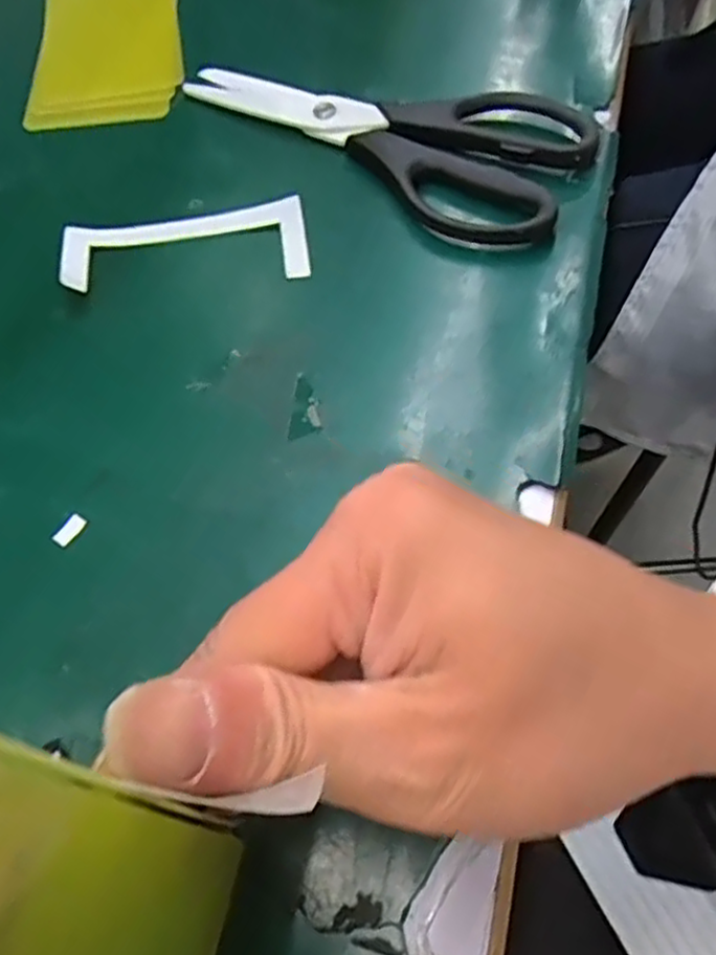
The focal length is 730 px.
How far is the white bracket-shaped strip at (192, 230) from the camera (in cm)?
29.2
